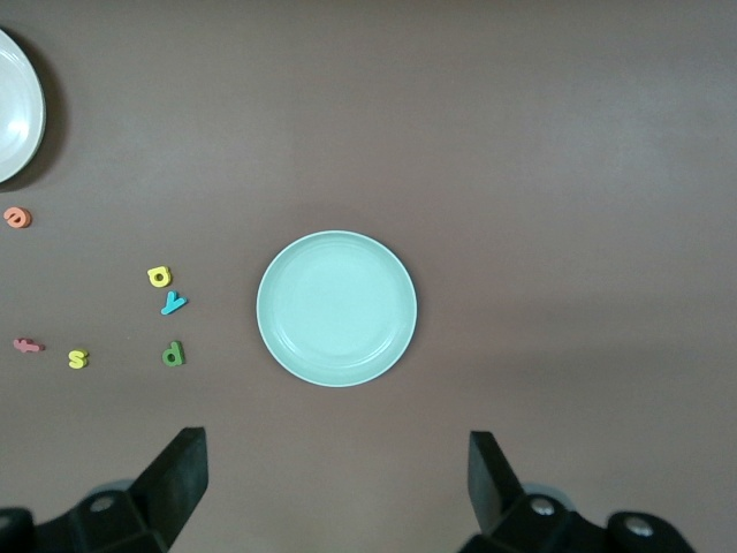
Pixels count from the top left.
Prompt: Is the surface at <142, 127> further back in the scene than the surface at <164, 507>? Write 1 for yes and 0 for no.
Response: 1

